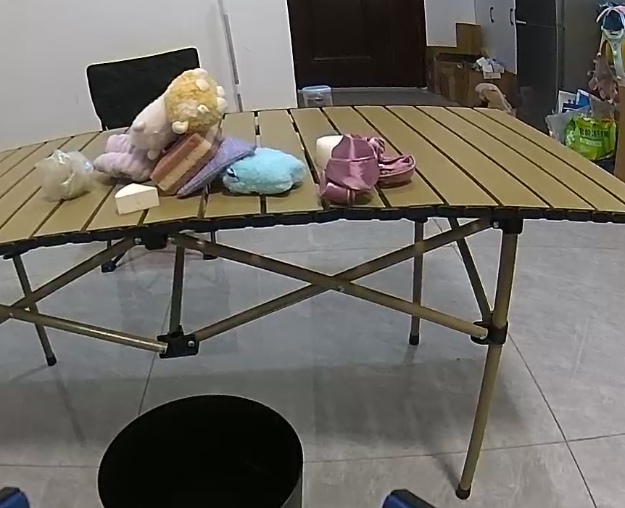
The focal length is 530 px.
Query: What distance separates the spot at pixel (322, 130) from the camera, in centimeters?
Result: 82.2
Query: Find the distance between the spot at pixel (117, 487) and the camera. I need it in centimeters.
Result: 51.9
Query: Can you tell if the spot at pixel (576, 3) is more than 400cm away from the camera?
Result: Nope.
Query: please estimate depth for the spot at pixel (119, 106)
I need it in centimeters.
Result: 162.3
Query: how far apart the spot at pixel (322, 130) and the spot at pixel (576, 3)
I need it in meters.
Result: 2.531
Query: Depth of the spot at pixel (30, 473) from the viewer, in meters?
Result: 0.813
